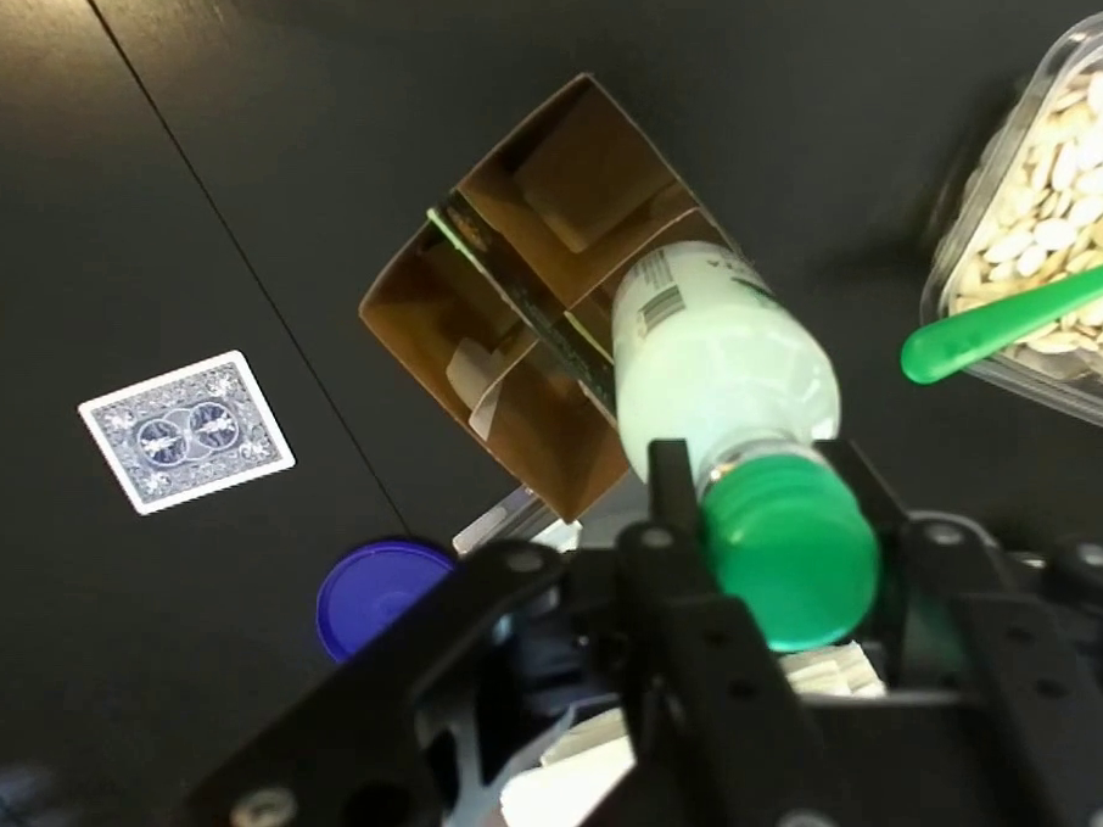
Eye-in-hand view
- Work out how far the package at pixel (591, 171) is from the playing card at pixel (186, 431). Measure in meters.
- 0.242 meters or so.
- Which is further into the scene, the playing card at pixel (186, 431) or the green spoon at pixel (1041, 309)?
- Farther: the playing card
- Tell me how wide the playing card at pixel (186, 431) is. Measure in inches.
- Looks like 2.6 inches.
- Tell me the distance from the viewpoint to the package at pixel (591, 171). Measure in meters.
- Maybe 0.398 meters.
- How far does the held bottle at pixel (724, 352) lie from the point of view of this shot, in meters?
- 0.197 meters or so.
